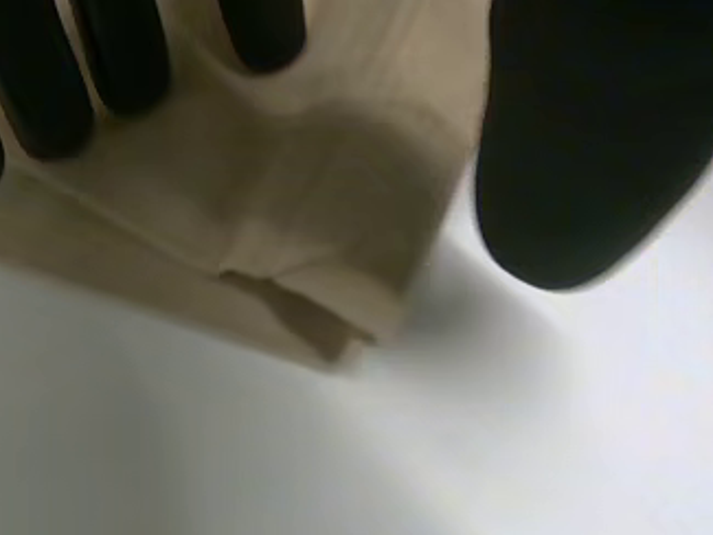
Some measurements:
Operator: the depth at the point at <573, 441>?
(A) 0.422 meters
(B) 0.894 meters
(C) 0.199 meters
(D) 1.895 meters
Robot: C
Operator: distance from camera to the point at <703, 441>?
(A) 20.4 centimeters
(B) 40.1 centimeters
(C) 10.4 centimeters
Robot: A
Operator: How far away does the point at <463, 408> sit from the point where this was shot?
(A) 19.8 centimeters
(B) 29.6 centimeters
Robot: A
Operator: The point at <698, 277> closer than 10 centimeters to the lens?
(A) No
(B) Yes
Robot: A
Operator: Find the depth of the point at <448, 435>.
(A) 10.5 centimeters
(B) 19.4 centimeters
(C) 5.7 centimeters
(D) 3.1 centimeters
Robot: B
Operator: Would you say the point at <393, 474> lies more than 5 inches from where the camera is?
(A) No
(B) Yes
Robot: B
